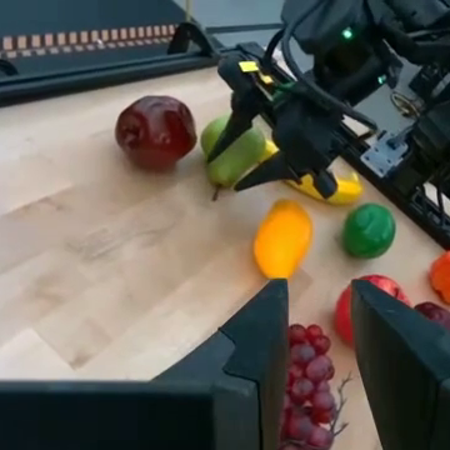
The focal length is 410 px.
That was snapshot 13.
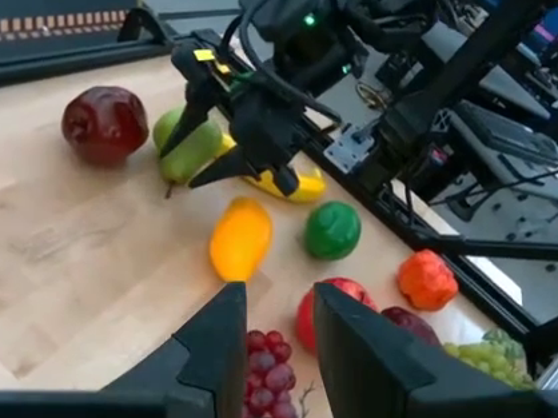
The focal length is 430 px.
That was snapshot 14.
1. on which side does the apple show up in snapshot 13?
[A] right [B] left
B
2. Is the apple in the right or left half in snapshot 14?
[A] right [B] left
B
